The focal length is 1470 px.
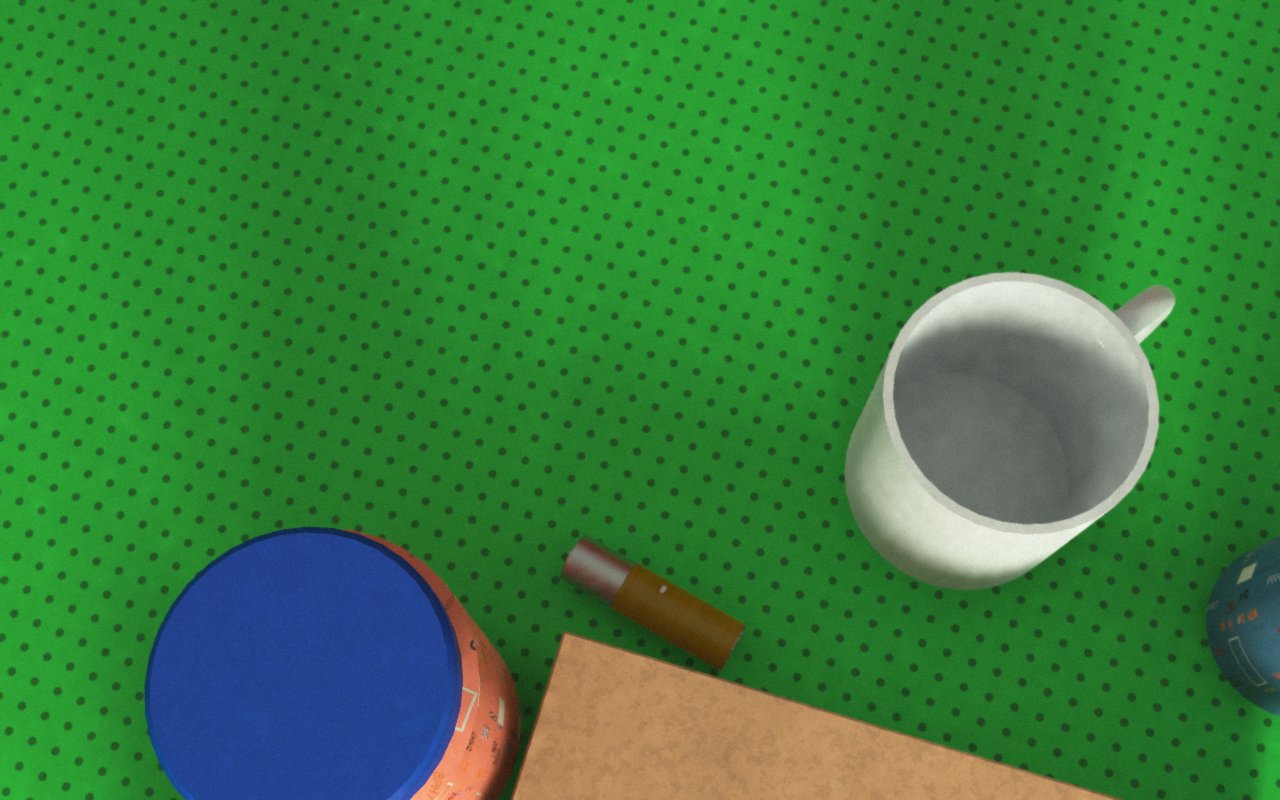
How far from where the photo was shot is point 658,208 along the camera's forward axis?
0.567 meters

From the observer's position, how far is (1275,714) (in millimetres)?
502

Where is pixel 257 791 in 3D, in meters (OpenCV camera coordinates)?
(-0.093, 0.096, 0.358)

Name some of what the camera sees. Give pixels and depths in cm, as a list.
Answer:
- jar (327, 678): 36.6 cm

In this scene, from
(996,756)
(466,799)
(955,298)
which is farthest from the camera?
(996,756)

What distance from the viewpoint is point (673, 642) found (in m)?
0.507

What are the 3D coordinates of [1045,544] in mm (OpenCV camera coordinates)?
(125, 44, 451)

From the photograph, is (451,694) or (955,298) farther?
(955,298)

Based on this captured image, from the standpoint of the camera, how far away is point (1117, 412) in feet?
1.550

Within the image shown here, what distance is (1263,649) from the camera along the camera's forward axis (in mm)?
469

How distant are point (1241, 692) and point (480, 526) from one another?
0.271 metres

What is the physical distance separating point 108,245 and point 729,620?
27.8 cm

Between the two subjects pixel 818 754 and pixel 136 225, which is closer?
pixel 818 754

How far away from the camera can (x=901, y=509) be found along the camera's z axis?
0.468 metres

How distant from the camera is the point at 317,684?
14.38 inches

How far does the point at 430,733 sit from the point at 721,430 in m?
0.209

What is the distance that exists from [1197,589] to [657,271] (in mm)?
227

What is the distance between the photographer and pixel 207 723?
1.190 feet
